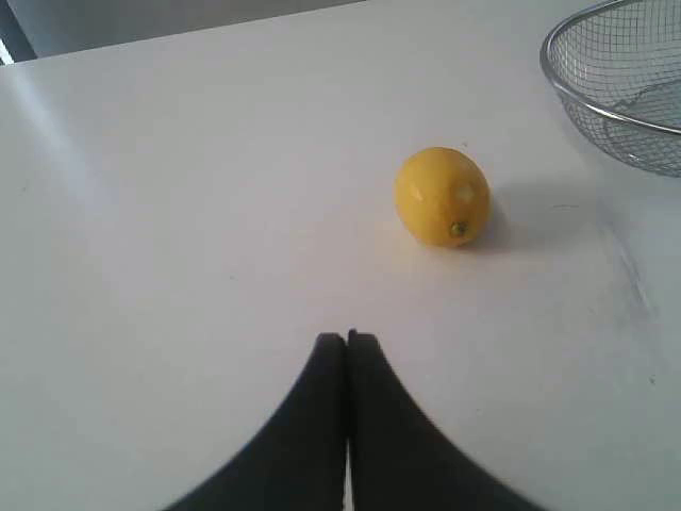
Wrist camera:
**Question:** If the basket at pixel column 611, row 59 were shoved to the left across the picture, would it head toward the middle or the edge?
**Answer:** The middle

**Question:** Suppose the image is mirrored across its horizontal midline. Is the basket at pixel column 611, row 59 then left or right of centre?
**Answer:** Right

